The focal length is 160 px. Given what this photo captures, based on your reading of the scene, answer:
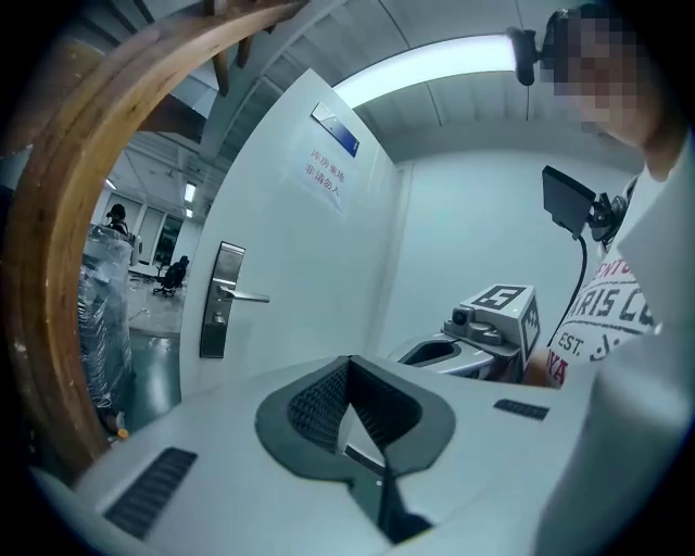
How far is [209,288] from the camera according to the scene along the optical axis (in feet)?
1.186

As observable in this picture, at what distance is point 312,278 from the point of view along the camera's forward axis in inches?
24.09

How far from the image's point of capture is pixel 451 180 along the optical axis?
2.692 feet

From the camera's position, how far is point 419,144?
979 millimetres

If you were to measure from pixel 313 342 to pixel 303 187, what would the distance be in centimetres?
60.6

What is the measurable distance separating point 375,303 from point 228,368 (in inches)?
30.49

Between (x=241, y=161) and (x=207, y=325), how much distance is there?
476 mm

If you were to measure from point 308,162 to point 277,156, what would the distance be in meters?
0.125

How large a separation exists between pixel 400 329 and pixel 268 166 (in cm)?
94.3

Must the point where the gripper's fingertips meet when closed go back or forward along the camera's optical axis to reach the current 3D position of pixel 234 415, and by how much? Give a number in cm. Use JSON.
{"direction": "back", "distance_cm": 6.7}

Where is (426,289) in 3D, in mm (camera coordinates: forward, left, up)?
(827, -417, -56)

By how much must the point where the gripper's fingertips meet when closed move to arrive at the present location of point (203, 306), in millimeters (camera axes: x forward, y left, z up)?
(243, 396, -21)

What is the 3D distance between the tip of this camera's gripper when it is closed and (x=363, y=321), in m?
0.806

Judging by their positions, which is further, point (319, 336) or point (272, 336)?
point (319, 336)

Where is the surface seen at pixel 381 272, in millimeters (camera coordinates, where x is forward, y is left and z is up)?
(959, -199, 41)

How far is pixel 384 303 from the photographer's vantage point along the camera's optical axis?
94.8 centimetres

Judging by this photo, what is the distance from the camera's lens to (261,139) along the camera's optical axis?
0.385 m

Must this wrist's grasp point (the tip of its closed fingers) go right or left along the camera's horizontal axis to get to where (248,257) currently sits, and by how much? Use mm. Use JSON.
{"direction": "left", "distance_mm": 301}

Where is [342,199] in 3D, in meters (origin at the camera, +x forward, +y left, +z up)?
(0.669, 0.024, 0.346)

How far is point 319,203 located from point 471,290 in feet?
2.624

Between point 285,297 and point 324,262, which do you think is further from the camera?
point 324,262

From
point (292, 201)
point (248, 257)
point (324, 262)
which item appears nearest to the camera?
point (248, 257)

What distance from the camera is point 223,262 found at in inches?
15.00

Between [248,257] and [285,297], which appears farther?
[285,297]

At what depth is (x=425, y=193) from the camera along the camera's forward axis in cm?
90.9

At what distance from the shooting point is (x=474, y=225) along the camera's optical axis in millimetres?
724

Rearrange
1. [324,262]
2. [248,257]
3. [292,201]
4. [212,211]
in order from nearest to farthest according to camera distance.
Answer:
[212,211]
[248,257]
[292,201]
[324,262]
